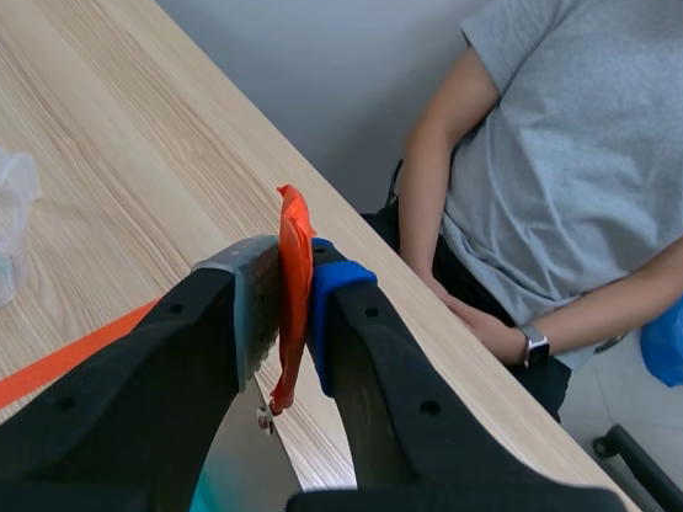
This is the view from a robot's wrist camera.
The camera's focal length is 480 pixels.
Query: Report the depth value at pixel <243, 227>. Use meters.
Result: 0.500 m.
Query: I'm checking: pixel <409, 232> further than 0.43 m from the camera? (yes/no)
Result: Yes.
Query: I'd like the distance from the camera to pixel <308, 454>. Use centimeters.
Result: 39.6 cm.
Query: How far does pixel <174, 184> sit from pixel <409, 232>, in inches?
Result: 14.8 in.
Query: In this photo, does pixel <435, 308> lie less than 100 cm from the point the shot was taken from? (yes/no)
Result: Yes.
